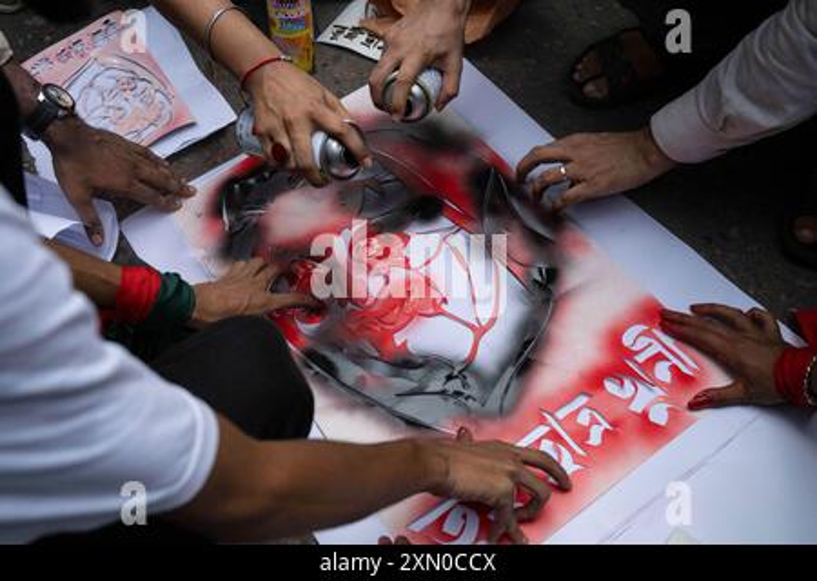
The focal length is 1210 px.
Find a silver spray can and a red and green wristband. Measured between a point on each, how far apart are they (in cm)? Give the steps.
Silver spray can: at (322, 149), depth ≈ 162.9 cm
Red and green wristband: at (153, 298), depth ≈ 169.0 cm
Offset across the image ≈ 31.2 cm
Depth offset = 169.0 - 162.9 = 6.1 cm
Straight-line distance = √(offset across the image² + depth offset²) = √(31.2² + 6.1²) = 31.8 cm
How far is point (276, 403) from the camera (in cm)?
155.5
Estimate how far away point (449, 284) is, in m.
1.889
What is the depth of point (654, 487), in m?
1.723
